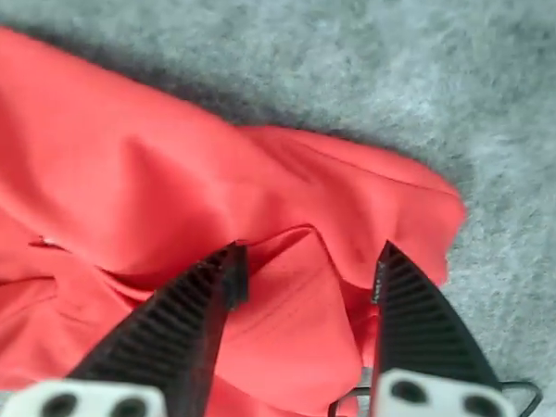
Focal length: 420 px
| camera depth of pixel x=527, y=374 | 9.4 inches |
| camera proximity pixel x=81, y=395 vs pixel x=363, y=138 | Pixel x=81, y=395 |
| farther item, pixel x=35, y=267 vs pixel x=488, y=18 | Pixel x=35, y=267 |
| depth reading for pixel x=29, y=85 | 4.3 inches |
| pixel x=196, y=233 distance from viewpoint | 5.1 inches |
